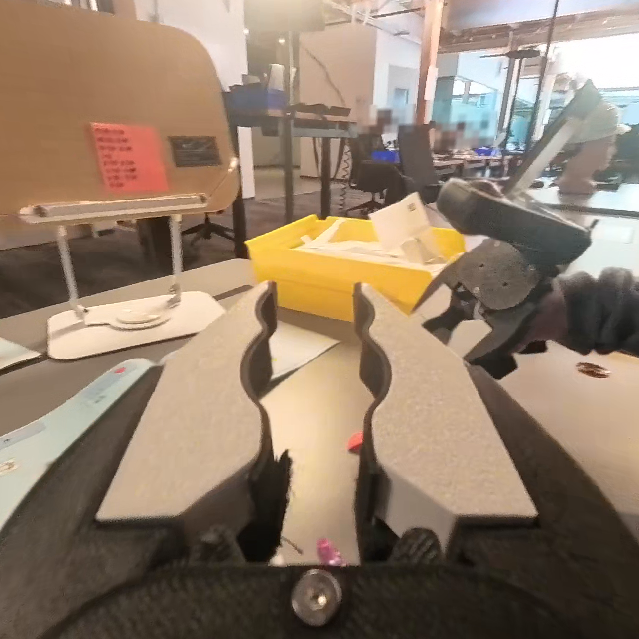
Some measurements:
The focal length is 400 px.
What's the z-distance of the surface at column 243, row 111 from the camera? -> 90.5 in.
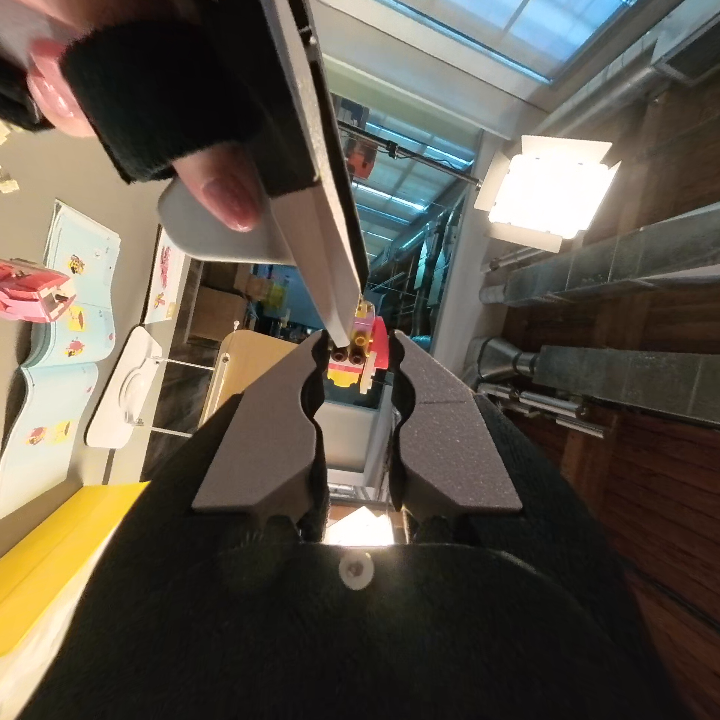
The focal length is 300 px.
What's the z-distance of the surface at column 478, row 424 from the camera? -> 3.3 in.
